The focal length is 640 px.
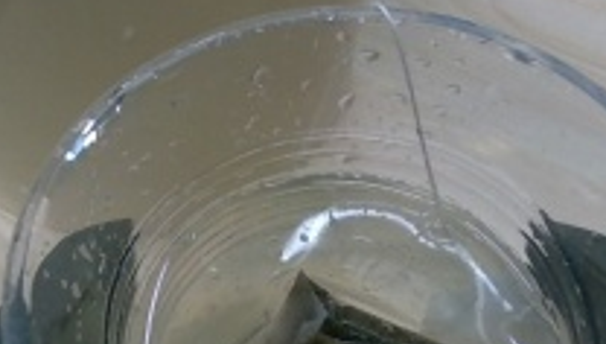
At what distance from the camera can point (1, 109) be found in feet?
0.442

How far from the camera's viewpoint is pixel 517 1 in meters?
0.240

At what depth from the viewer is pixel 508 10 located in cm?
23.7

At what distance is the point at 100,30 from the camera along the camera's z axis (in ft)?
0.386

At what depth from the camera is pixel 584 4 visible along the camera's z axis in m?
0.239

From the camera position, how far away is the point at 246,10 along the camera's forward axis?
113 mm

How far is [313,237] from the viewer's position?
0.141m

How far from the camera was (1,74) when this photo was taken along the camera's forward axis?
125 mm
